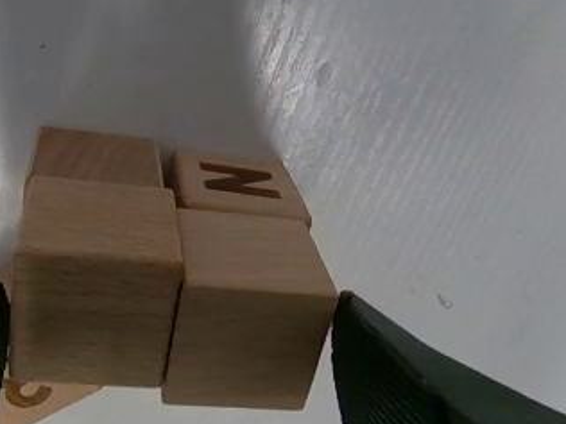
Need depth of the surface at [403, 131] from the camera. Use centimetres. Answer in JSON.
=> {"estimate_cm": 18.5}
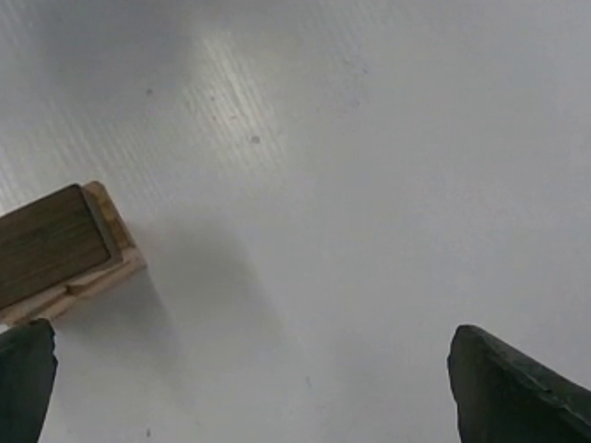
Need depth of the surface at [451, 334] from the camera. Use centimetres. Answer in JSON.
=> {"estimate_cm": 37.8}
